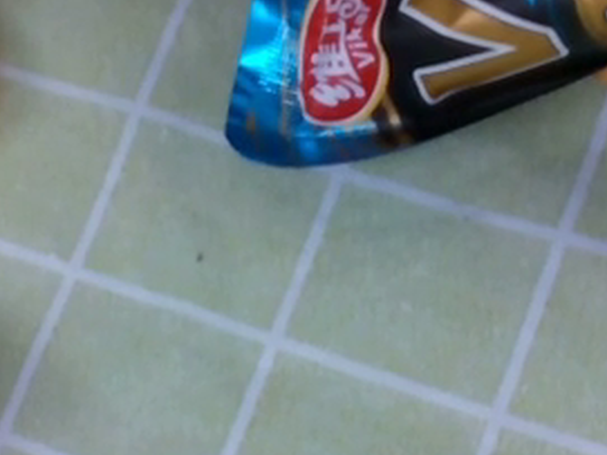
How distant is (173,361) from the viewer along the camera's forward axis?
286 millimetres

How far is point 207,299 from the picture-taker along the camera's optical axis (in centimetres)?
29.1

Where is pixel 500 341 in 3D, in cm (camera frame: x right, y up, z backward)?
(4.0, -2.4, -28.3)

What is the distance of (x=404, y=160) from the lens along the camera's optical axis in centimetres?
29.9

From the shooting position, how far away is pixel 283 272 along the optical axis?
29.2 cm

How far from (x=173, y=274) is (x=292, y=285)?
0.085ft

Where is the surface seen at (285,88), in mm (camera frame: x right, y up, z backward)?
(-4, 29, -289)

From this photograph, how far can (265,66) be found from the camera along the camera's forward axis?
0.289 metres

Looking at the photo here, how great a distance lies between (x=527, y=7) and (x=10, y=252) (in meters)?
0.120

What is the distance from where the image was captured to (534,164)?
0.972ft

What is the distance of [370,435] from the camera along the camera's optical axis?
0.911 feet

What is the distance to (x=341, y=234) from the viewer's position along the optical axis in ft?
0.964

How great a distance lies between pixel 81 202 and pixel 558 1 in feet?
0.359

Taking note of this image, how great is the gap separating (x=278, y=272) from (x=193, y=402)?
0.110 ft

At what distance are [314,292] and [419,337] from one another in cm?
2.4

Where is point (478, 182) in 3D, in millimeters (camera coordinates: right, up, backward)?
(37, 9, -296)

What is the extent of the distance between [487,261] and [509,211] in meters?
0.012

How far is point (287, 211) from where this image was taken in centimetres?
29.7
